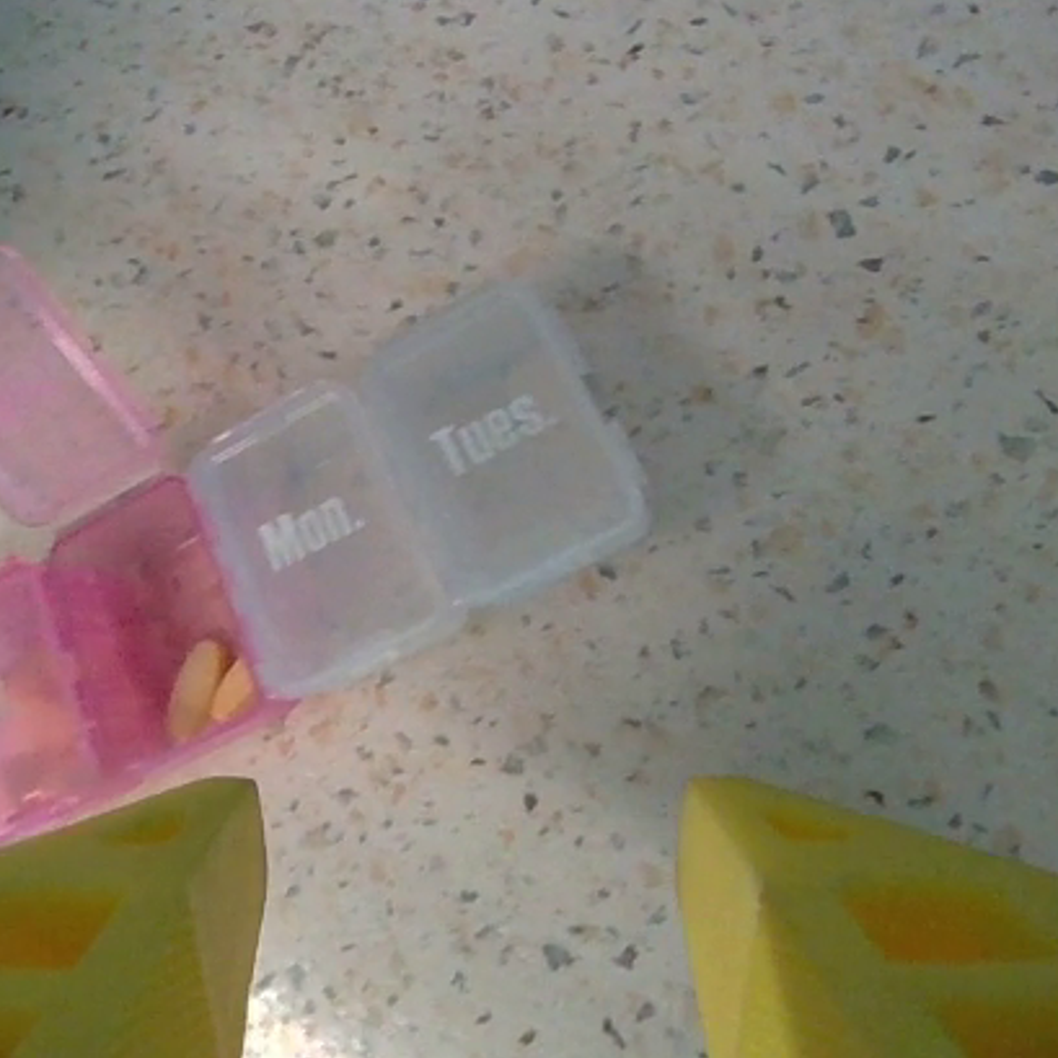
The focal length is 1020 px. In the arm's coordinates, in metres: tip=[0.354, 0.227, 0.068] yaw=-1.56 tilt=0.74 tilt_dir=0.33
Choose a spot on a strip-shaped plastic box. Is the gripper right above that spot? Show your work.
Strip-shaped plastic box: at (270, 572)
Where the gripper would land: (576, 781)
Error right in the picture ≈ -0.038 m
Error up in the picture ≈ 0.029 m
Picture right, in the arm's axes = (cos(yaw), sin(yaw)) = (cos(-1.56), sin(-1.56)) = (0.011, -1.000)
Picture up, in the arm's axes = (-sin(yaw), cos(yaw)) = (1.000, 0.011)
Move = error right * picture right + error up * picture up = -0.038 * (0.011, -1.000) + 0.029 * (1.000, 0.011) = (0.029, 0.038) m
Goal = tip + move = (0.354, 0.227) + (0.029, 0.038) = (0.383, 0.265) m
Distance to move = sqrt(0.029^2 + 0.038^2) = 0.048 m
Lined up (within 0.02 m)? 0.048 >= 0.02, so no
